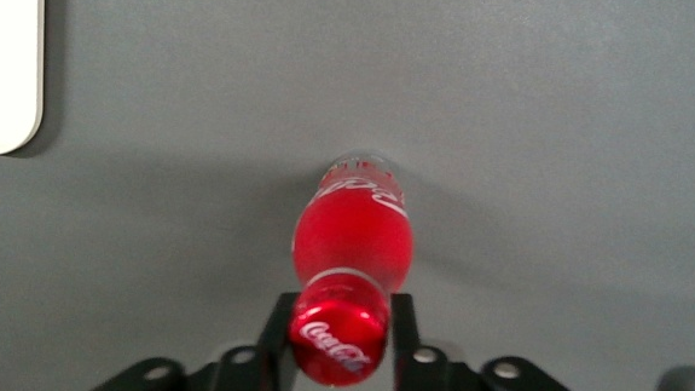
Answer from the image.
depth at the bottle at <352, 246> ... 0.162 m
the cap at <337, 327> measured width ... 0.025 m
